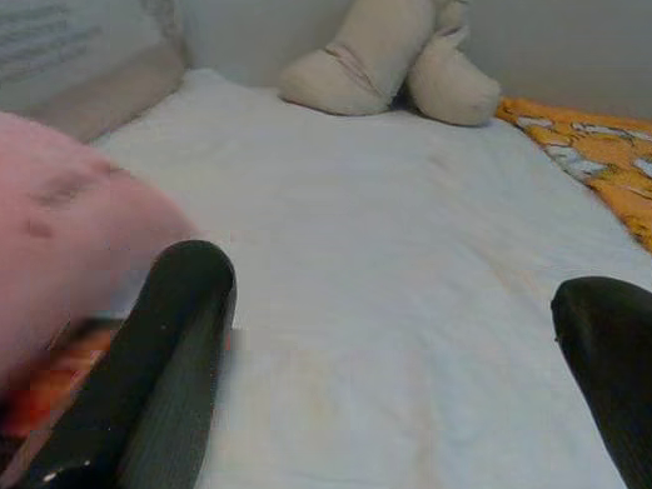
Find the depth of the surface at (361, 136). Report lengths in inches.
37.2 inches
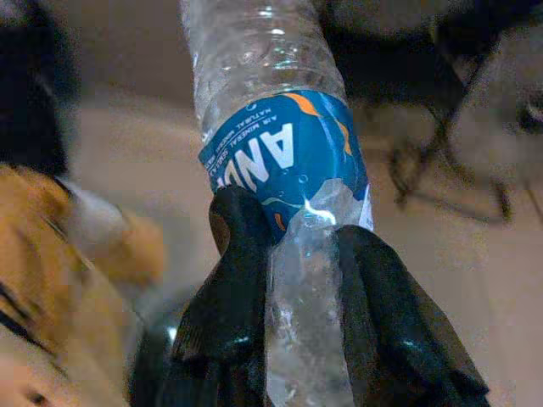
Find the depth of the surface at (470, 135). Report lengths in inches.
35.4 inches
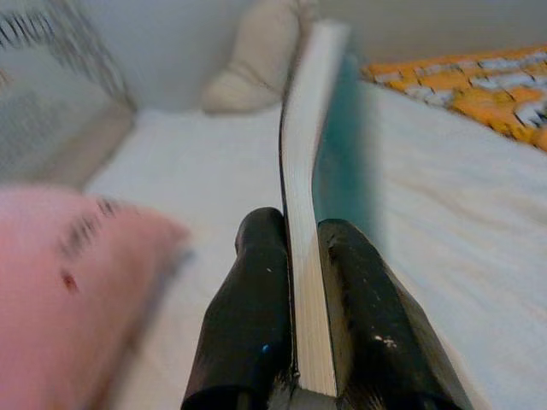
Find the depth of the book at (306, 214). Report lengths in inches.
3.5 inches
